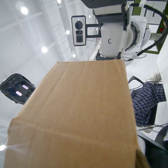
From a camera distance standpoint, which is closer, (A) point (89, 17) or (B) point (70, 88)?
(B) point (70, 88)

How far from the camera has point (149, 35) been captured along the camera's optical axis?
211mm

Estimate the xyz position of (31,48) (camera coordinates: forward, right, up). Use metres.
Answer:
(3.180, -2.338, 1.562)

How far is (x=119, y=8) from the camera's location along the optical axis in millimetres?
79

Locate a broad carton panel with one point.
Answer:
[83, 111]

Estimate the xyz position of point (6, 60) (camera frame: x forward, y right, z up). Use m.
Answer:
(2.557, -2.872, 0.868)

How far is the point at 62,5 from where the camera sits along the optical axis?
3263 mm

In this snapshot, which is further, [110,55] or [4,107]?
[4,107]

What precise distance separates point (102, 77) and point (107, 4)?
0.084 meters

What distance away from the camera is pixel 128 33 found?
12.8cm

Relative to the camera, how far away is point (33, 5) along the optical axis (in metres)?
2.625

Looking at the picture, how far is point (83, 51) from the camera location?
535.3 centimetres

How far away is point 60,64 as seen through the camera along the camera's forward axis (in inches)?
3.89

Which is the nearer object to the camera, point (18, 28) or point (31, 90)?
point (31, 90)

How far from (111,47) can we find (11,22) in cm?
418.2

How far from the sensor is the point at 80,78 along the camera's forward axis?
0.081m

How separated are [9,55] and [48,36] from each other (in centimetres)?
188.3

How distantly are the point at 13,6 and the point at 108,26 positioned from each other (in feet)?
14.057
